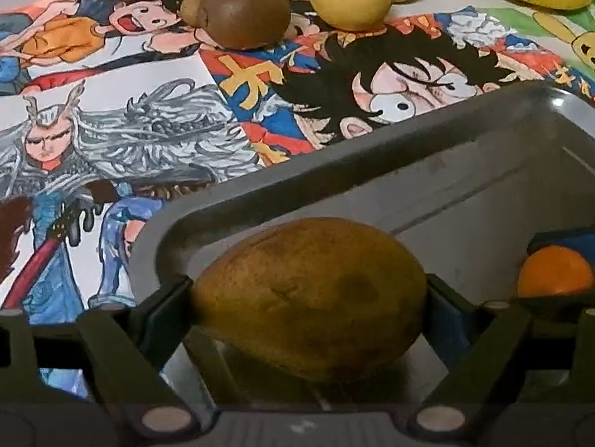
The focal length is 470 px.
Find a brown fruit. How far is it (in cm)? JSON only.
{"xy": [309, 294], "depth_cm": 12.3}
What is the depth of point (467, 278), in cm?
19.3
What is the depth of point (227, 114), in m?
0.27
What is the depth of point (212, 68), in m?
0.30
